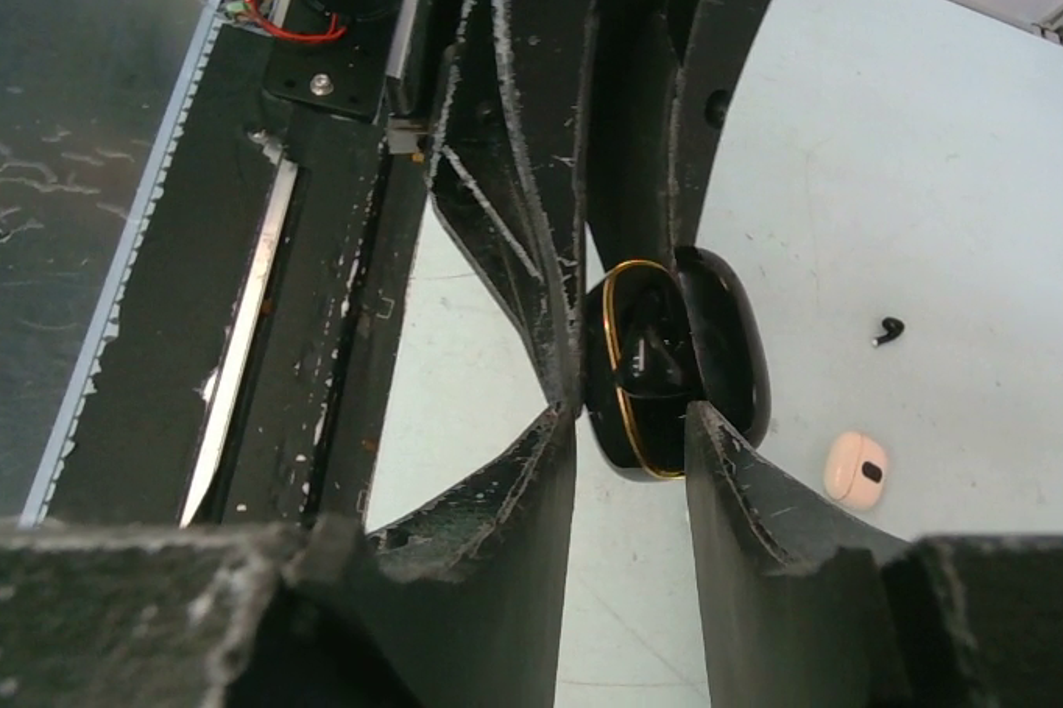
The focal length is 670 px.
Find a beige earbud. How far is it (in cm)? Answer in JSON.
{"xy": [856, 457], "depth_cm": 48.4}
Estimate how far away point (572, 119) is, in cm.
14.9
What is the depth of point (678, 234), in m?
0.17
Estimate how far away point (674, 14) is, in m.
0.15
